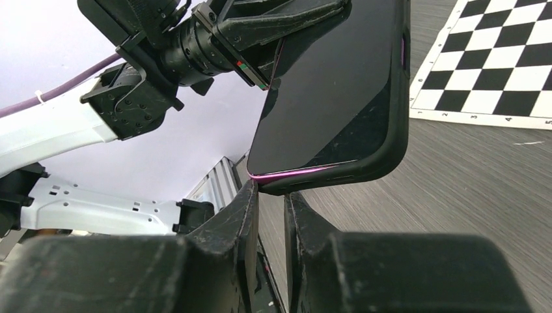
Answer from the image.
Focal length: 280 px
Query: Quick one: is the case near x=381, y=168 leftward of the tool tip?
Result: No.
